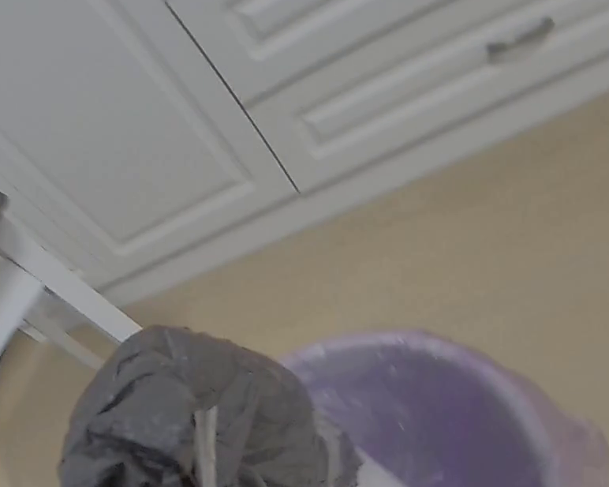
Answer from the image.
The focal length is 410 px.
Input: Pixel (135, 175) nearer to the lens than pixel (356, 208)? Yes or no?
Output: Yes
Input: Compare the depth of pixel (352, 421) and pixel (234, 280). Which is farther?
Output: Pixel (234, 280)
Input: how far is pixel (399, 322) from pixel (341, 135) in real life
Output: 0.282 m
Input: Which one's further back, pixel (341, 135) or pixel (210, 271)?
Output: Pixel (210, 271)
